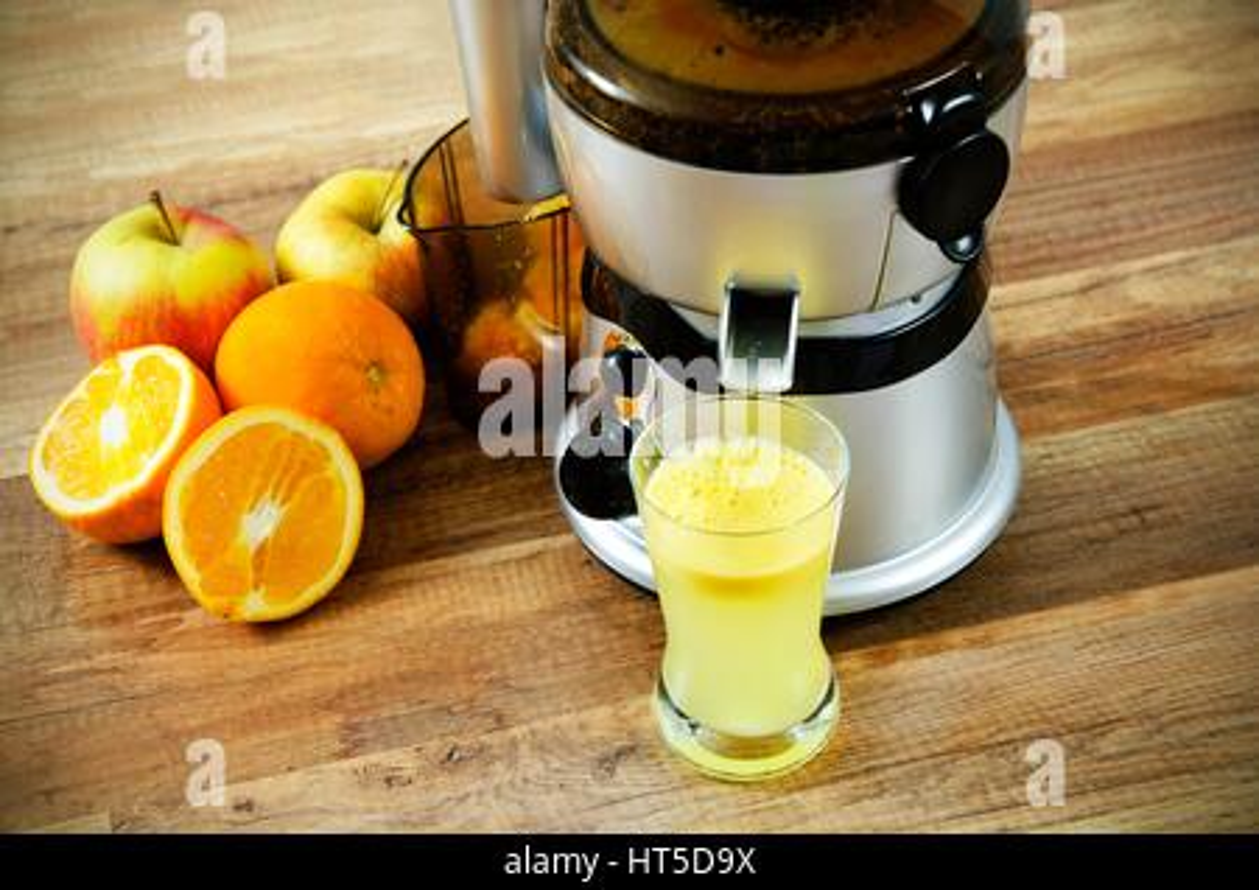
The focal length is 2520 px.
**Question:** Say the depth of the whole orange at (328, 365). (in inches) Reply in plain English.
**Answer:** The depth of the whole orange at (328, 365) is 37.7 in.

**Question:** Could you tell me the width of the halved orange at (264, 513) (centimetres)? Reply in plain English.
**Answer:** A gripper closing on the halved orange at (264, 513) needs an opening of about 7.2 cm.

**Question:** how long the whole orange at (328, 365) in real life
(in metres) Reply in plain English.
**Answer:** The longest side of the whole orange at (328, 365) is approximately 0.078 m.

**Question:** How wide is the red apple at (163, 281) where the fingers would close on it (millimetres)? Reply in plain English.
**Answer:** For the red apple at (163, 281), the width is 79 mm.

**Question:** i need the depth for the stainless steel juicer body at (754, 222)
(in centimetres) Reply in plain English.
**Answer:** The stainless steel juicer body at (754, 222) appears at a camera distance of 82.2 cm.

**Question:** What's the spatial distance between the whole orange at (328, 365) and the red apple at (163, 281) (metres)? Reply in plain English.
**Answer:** The Euclidean distance from the whole orange at (328, 365) to the red apple at (163, 281) measures 0.082 m.

